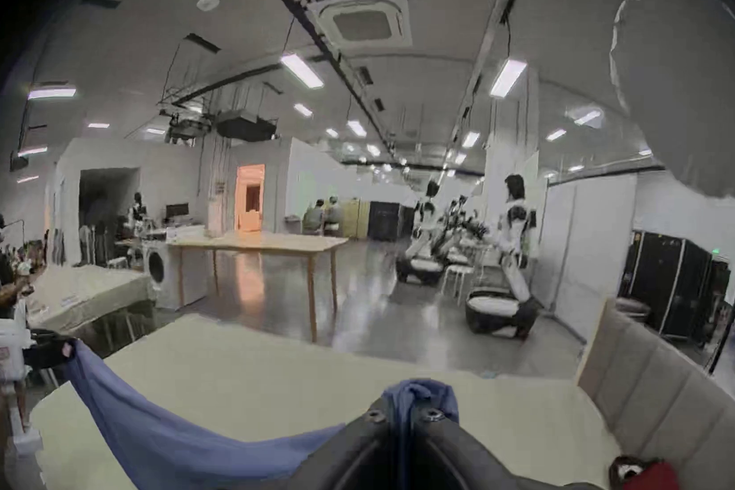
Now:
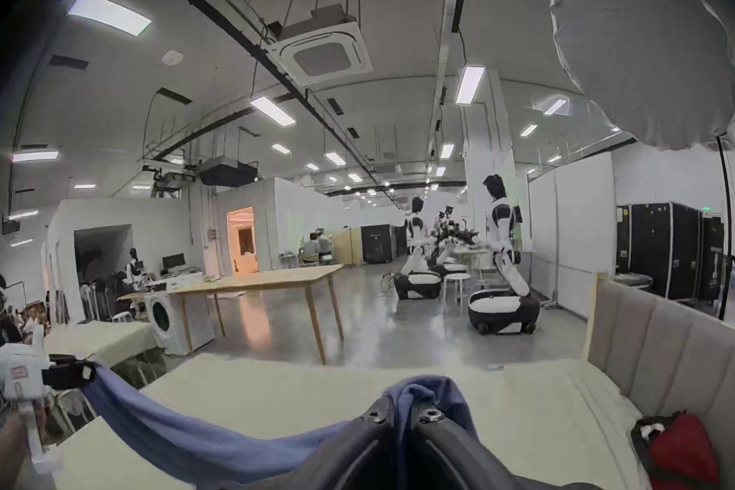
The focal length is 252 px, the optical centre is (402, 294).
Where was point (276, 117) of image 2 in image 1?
[304, 77]
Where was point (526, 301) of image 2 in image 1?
[524, 308]
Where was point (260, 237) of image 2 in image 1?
[268, 196]
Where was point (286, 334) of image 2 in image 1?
[279, 300]
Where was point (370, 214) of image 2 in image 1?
[381, 190]
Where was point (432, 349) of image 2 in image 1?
[422, 337]
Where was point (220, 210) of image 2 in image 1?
[232, 164]
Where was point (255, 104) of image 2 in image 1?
[285, 60]
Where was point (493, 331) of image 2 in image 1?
[486, 331]
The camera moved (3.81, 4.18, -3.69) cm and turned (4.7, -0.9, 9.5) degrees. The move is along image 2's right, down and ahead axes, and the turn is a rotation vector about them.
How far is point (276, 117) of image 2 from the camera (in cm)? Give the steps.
Same point in image 1: (304, 77)
Lens distortion: too large to triangulate
Depth by eye ~ 337.8 cm
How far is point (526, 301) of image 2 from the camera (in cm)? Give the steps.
Same point in image 1: (524, 308)
Lens distortion: too large to triangulate
Depth by eye ~ 220.3 cm
